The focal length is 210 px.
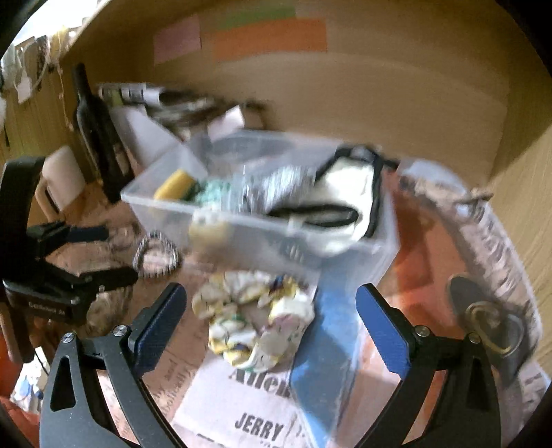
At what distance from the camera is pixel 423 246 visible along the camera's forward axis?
203 mm

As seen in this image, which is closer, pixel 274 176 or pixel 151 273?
pixel 274 176

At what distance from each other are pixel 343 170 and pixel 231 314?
0.169 m

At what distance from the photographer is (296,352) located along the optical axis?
0.138m

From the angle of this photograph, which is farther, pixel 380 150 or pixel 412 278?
pixel 380 150

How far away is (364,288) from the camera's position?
0.330ft

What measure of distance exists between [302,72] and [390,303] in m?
0.337

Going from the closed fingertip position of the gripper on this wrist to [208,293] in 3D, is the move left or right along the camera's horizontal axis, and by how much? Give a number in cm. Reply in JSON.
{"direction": "left", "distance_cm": 4.9}

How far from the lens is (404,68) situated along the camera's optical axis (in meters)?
0.195

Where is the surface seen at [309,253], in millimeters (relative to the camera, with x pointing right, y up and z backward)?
(27, -18, -147)

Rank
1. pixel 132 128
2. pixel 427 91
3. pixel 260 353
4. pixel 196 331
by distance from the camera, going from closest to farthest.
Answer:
pixel 260 353, pixel 196 331, pixel 427 91, pixel 132 128

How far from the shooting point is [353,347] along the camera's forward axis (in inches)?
5.34

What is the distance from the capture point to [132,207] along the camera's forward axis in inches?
7.71

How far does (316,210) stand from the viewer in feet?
0.582

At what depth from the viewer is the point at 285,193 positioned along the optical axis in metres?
0.163

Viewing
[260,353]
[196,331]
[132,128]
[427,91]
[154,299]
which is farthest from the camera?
[132,128]

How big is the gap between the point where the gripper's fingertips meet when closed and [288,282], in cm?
4.5

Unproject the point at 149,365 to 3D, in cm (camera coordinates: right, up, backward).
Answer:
(-4.7, -5.4, -6.0)

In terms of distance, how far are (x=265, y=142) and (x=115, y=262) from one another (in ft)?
0.815

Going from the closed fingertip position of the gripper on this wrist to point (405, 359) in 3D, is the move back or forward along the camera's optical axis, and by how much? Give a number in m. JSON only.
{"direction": "back", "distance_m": 0.075}

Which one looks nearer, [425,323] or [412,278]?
[425,323]

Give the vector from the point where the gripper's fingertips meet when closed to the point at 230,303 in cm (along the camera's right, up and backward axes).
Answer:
(-3.1, -2.1, -2.4)

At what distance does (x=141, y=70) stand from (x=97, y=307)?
53.2 centimetres

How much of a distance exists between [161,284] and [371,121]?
1.180 ft

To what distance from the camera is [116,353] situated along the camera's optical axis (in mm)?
49

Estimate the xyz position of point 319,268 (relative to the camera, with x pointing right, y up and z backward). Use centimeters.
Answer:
(3.7, -3.0, -15.7)

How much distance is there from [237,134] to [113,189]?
0.251m
